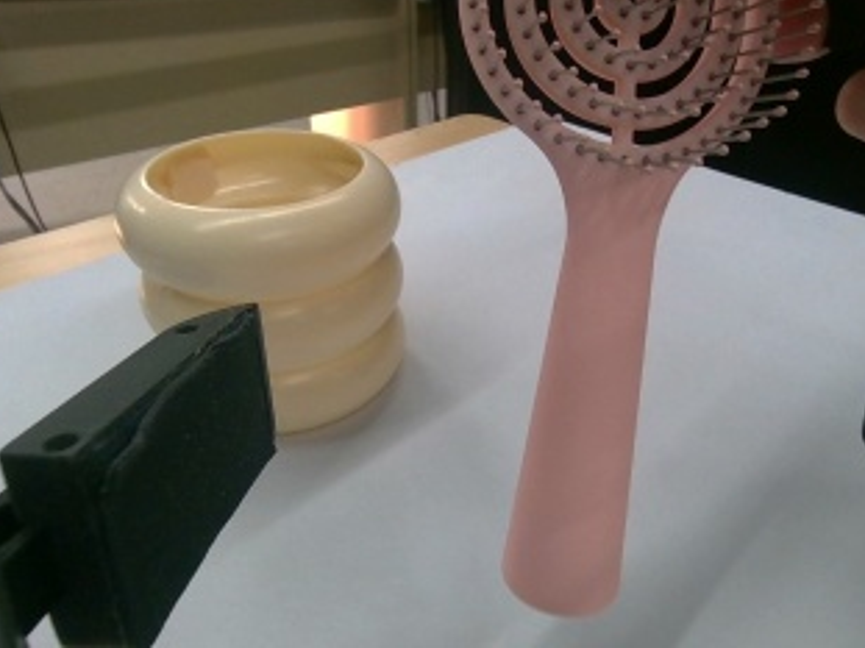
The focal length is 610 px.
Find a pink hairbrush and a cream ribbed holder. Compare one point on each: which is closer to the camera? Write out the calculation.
Pink hairbrush: pixel (618, 65), depth ≈ 12.9 cm
Cream ribbed holder: pixel (215, 232), depth ≈ 19.7 cm
Compare the depths: 12.9 < 19.7
Closer: pink hairbrush
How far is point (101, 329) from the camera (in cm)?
30.0
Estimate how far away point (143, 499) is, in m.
0.062
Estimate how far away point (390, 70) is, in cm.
178.0
